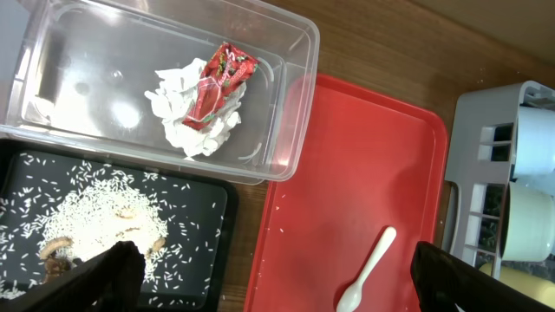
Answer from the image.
- depth reading for the surface at <427, 291> (inches): 3.4
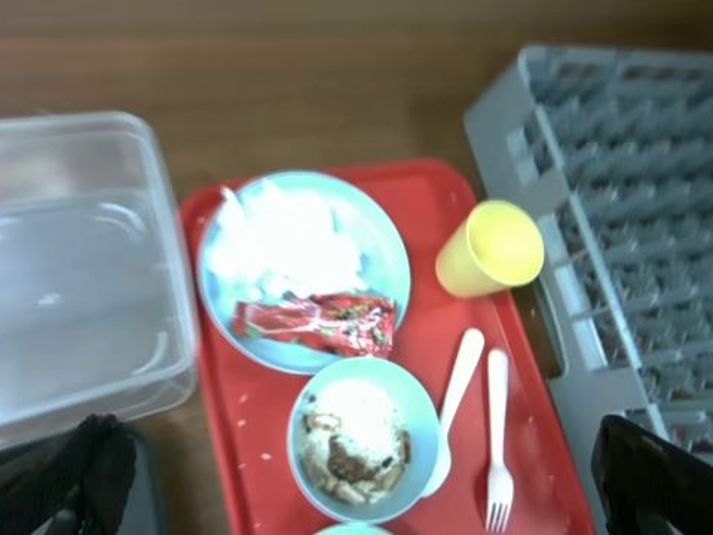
- depth reading for the surface at <144, 268> (inches): 15.7
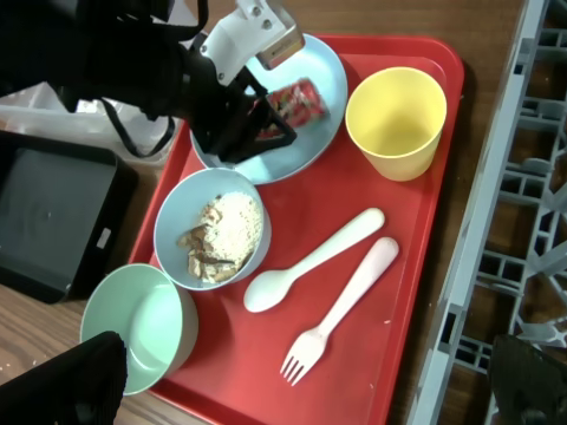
- depth reading for the surface at <391, 246> (inches): 13.2
